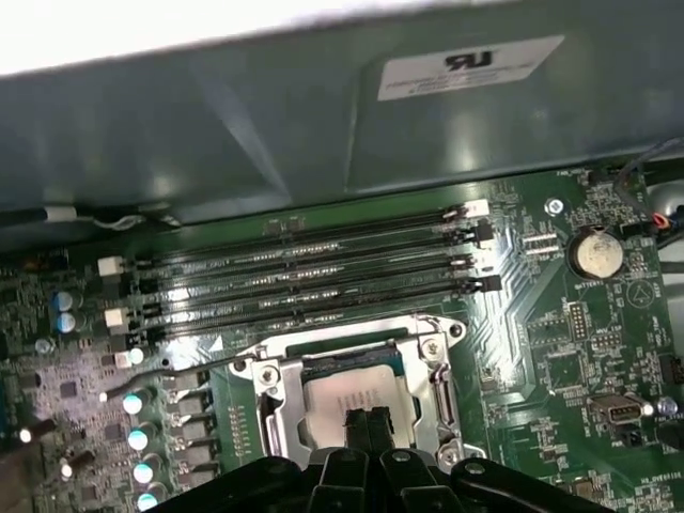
(1) Which is nearer to the camera, would you say: the case wall seen at 321,118 or the coin battery seen at 593,253?
Solution: the case wall
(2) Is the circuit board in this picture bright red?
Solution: No, it's green.
(3) What's the camera depth reading for the cpu seen at 340,390?
Solution: 17.4 cm
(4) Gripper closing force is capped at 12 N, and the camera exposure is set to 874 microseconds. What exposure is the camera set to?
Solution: 874 microseconds
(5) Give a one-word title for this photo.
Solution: Motherboard
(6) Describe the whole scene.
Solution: A black gripper reaches in from the bottom of the view over a green motherboard inside a metal case. A processor sits in a silver socket frame, with a row of long dark memory slots above it and a round coin battery to the right. A grey metal wall with a white label runs across the top.
(7) Guess how far the point at 616,379 is from the lens.
Solution: 18.5 cm
